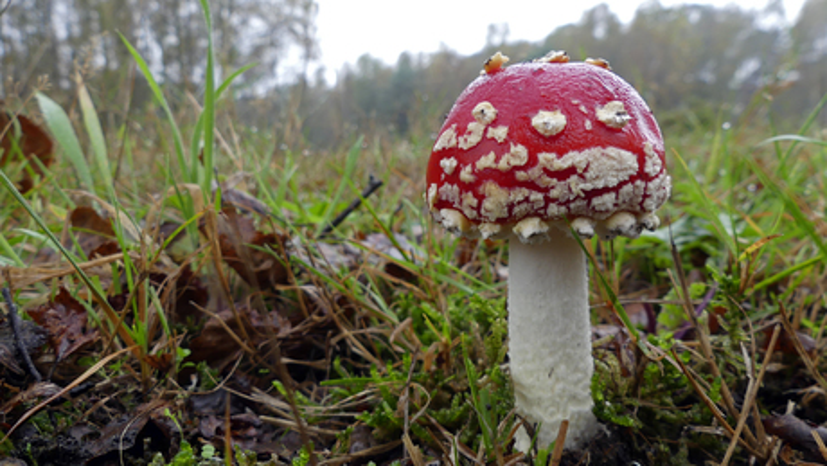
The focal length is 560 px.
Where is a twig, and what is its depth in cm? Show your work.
Location: (712, 407)
Endpoints: (671, 349), (757, 456)
Span in pixels = √((757 − 671)² + (456 − 349)²) = 137 px
Physical span ≈ 4.1 cm
Depth = focal length × physical span ÷ span in pixels = 560 × 4.1 ÷ 137 = 16.8 cm
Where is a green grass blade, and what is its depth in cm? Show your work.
Location: (164, 105)
Endpoints: (119, 33), (195, 182)
Span in pixels = √((195 − 119)² + (182 − 33)²) = 167 px
Physical span ≈ 7.1 cm
Depth = focal length × physical span ÷ span in pixels = 560 × 7.1 ÷ 167 = 23.8 cm
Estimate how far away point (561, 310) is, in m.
0.189
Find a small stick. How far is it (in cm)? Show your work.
Location: (353, 206)
Endpoints: (319, 236), (382, 180)
Span in pixels = √((382 − 319)² + (236 − 180)²) = 84 px
Physical span ≈ 4.2 cm
Depth = focal length × physical span ÷ span in pixels = 560 × 4.2 ÷ 84 = 28.0 cm
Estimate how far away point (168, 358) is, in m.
0.195
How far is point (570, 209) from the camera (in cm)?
16.2
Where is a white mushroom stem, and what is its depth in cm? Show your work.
Location: (551, 339)
Endpoints: (549, 231), (567, 447)
Span in pixels = √((567 − 549)² + (447 − 231)²) = 217 px
Physical span ≈ 7.4 cm
Depth = focal length × physical span ÷ span in pixels = 560 × 7.4 ÷ 217 = 19.1 cm
